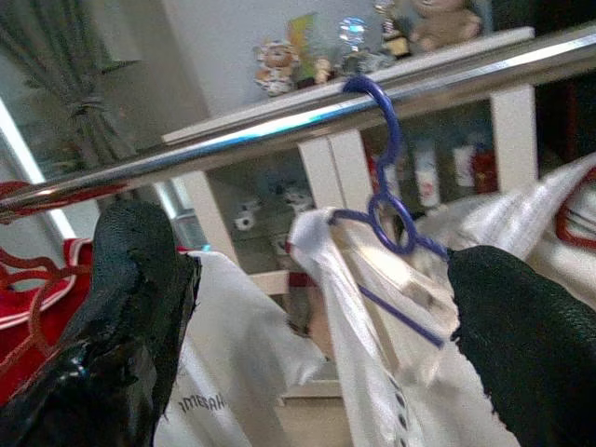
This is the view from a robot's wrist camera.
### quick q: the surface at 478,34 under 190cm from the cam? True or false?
true

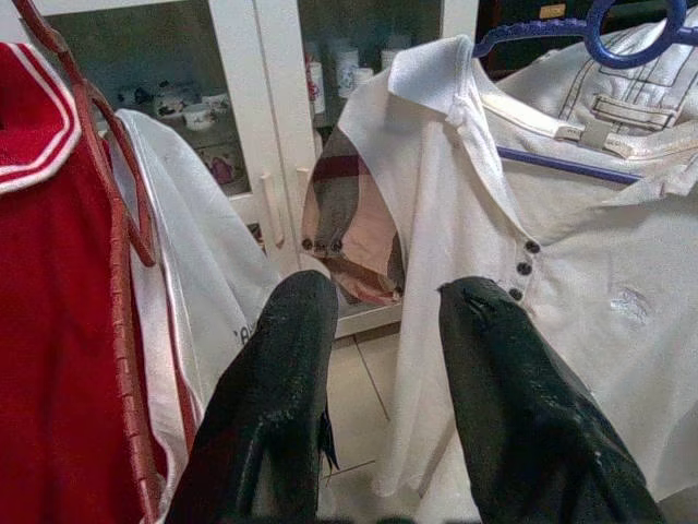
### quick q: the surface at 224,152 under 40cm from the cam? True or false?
false

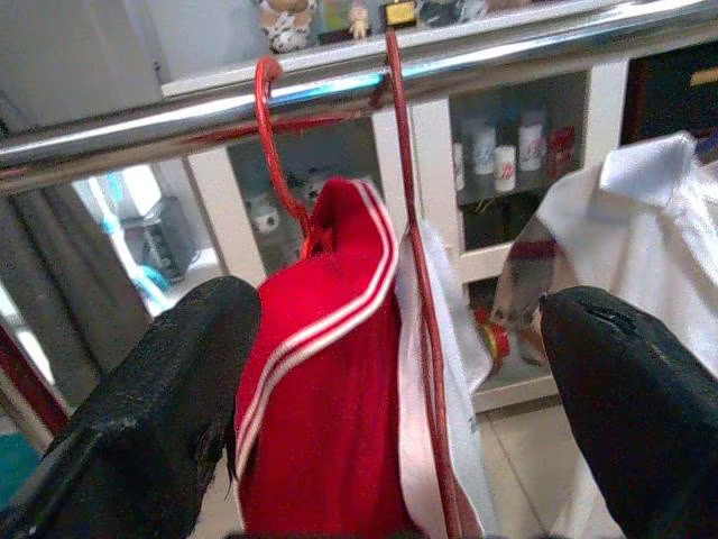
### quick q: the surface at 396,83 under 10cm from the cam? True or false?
false

